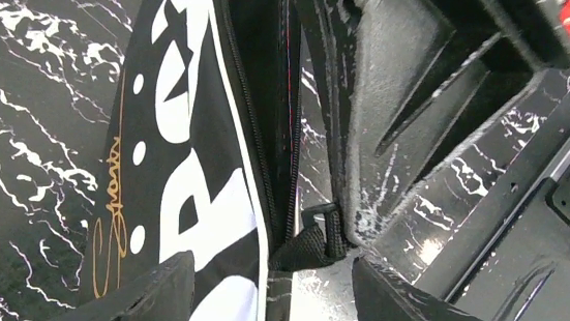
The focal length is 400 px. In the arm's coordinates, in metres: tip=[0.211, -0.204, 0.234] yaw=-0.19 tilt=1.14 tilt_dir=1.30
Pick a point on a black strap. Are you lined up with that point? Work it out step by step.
Black strap: pixel (313, 249)
Going straight down, the gripper lands at: (272, 263)
Error right in the image ≈ 0.012 m
Error up in the image ≈ 0.004 m
Image right, in the arm's axes = (cos(yaw), sin(yaw)) = (cos(-0.19), sin(-0.19)) = (0.982, -0.189)
Image up, in the arm's axes = (-sin(yaw), cos(yaw)) = (0.189, 0.982)
Move = error right * image right + error up * image up = 0.012 * (0.982, -0.189) + 0.004 * (0.189, 0.982) = (0.013, 0.002) m
Target = tip + move = (0.211, -0.204) + (0.013, 0.002) = (0.224, -0.202) m
Length of the move = sqrt(0.013^2 + 0.002^2) = 0.013 m
Lined up (within 0.02 m)? 0.013 < 0.02, so yes
